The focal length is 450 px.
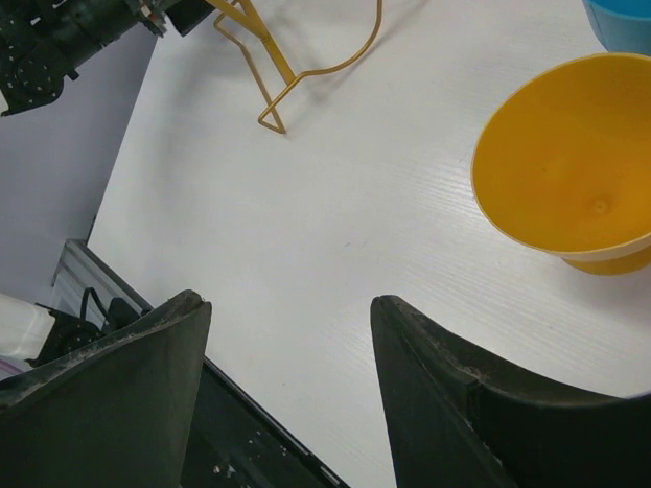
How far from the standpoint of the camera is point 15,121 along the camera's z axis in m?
0.611

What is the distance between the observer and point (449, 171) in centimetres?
38.8

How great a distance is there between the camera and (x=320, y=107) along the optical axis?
18.71 inches

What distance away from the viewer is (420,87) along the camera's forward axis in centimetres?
41.3

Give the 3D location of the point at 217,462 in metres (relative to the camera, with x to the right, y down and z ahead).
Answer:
(-0.119, 0.241, 0.488)

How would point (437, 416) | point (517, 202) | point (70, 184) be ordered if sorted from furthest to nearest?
point (70, 184), point (517, 202), point (437, 416)

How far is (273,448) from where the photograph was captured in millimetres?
452

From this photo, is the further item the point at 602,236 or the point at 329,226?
the point at 329,226

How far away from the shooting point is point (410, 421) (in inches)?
4.06

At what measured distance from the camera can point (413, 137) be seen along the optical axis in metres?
0.411

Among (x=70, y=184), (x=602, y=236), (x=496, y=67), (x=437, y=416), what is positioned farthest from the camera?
(x=70, y=184)

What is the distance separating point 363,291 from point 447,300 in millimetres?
79

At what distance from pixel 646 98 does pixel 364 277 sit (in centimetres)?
26.3

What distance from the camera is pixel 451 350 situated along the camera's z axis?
3.69 inches

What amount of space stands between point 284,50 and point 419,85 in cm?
18.3

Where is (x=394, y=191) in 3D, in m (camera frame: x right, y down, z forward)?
(0.062, -0.047, 0.415)

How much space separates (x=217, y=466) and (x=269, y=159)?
1.133 feet

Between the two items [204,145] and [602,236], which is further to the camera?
[204,145]

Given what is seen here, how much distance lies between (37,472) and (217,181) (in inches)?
20.31

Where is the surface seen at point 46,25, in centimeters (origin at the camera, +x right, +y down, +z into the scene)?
(-27.1, -21.2, 41.6)

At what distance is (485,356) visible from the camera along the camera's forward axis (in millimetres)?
92

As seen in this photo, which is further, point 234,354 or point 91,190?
point 91,190

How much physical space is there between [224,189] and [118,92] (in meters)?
0.323
